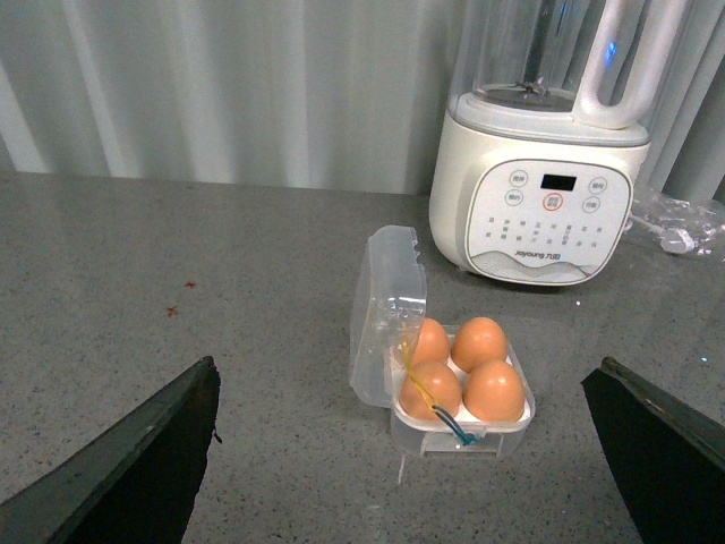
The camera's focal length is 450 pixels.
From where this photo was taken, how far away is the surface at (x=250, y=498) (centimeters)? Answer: Looks like 27.9 cm.
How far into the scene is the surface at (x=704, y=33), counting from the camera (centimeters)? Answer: The surface at (x=704, y=33) sits about 57.7 cm away.
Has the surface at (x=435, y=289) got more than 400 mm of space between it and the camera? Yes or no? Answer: yes
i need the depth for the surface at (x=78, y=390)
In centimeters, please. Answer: It's about 34.6 cm away.
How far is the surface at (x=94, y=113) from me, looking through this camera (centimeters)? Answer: Approximately 66.1 cm.
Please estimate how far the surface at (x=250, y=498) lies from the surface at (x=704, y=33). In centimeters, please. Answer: Somewhere around 74.2 cm.
